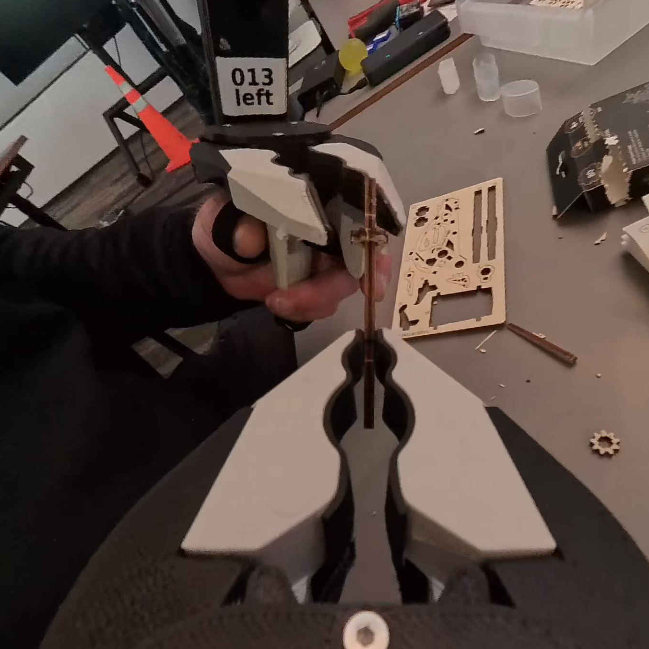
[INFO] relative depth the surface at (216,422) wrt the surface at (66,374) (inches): 3
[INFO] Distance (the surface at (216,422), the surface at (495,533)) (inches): 13
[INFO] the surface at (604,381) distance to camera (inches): 8
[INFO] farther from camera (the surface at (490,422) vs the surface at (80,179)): surface at (80,179)
